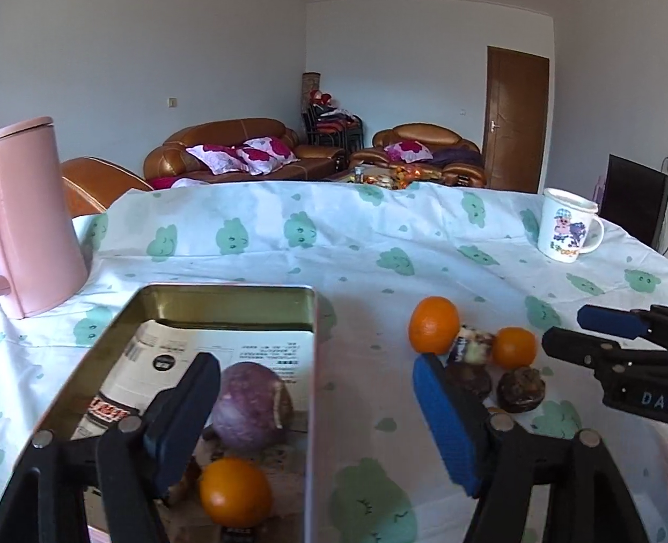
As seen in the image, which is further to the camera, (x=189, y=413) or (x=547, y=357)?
(x=547, y=357)

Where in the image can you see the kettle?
(16,222)

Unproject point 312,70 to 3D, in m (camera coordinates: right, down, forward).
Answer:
(-0.291, -3.017, 4.249)

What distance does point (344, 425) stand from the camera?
0.189m

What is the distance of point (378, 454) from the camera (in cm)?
17.0

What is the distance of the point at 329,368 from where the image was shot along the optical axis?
0.236 meters

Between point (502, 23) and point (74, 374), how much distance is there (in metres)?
5.042

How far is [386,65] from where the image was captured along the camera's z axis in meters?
3.847

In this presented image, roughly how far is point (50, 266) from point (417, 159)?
3.566 metres

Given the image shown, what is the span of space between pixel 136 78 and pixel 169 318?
108.98 inches

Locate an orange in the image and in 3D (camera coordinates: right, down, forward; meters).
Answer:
[236, 491], at (-0.042, 0.098, 0.117)

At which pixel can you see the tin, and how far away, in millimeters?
[313,388], 158 millimeters

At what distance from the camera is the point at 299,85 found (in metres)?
4.221

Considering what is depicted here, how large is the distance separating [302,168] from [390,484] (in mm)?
3059

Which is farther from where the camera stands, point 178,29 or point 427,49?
point 427,49

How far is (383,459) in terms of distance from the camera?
16.7cm

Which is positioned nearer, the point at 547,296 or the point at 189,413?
the point at 189,413

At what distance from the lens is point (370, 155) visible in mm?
3503

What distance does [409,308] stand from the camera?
309mm

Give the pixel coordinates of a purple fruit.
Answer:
(250, 410)

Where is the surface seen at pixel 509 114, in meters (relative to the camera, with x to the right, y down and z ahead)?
(2.369, -2.086, 3.564)
